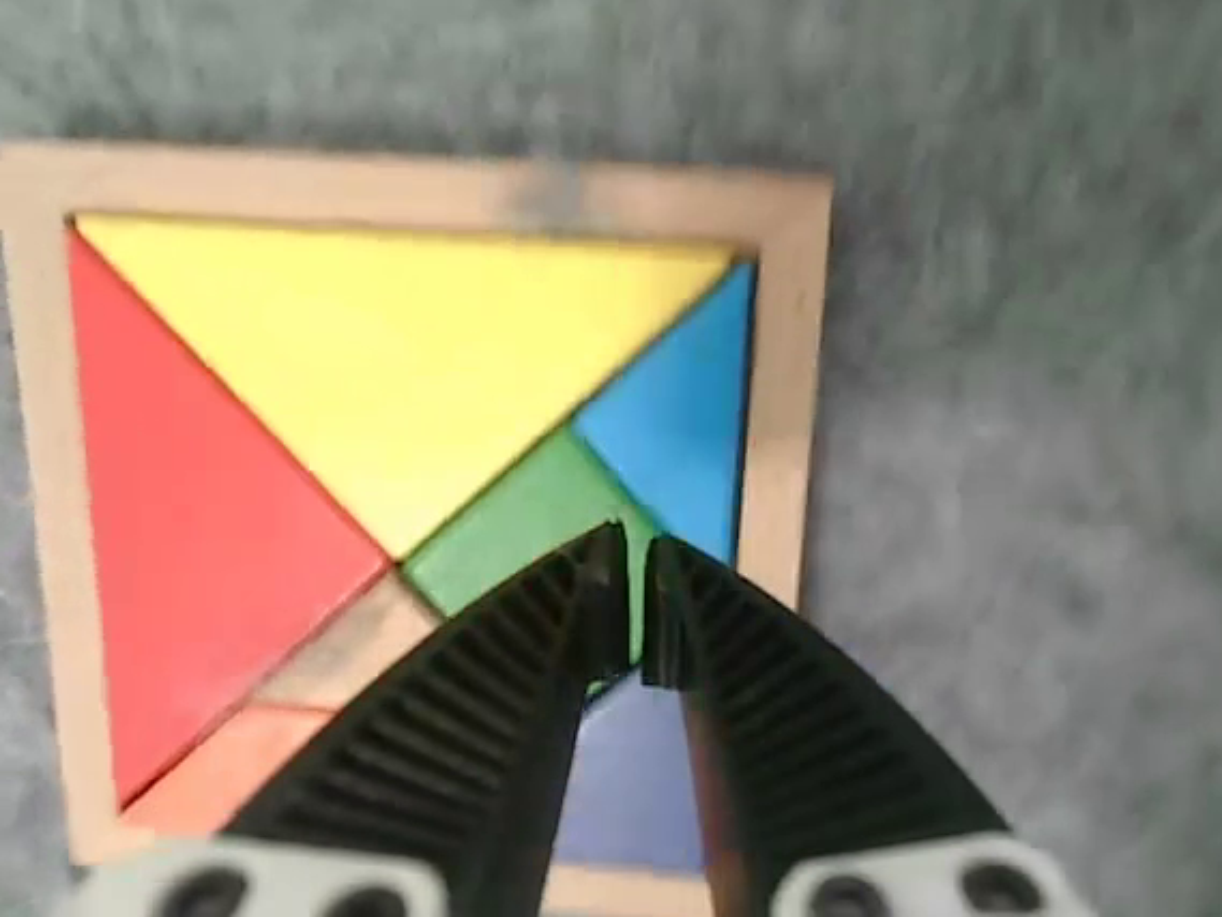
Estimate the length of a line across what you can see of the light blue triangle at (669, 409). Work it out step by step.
Physical size ≈ 2.5 cm
Edge pixels: (586, 404), (745, 415)
Apparent size = √((745 − 586)² + (415 − 404)²) = 159 px
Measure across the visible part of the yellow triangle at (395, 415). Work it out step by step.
Physical size ≈ 5.2 cm
Edge pixels: (388, 548), (405, 235)
Apparent size = √((405 − 388)² + (548 − 235)²) = 313 px
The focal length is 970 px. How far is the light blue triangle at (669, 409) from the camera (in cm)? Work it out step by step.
Depth = focal length × physical size / apparent size = 970 × 2.5 / 159 = 15.3 cm
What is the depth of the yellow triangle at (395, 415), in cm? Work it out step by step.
Depth = focal length × physical size / apparent size = 970 × 5.2 / 313 = 16.1 cm
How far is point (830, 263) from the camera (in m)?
0.148
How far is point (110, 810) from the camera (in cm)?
18.2
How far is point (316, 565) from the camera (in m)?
0.165
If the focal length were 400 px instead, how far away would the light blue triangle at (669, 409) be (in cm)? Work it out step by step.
Depth = focal length × physical size / apparent size = 400 × 2.5 / 159 = 6.3 cm
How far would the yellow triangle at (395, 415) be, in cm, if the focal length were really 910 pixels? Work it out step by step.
Depth = focal length × physical size / apparent size = 910 × 5.2 / 313 = 15.1 cm
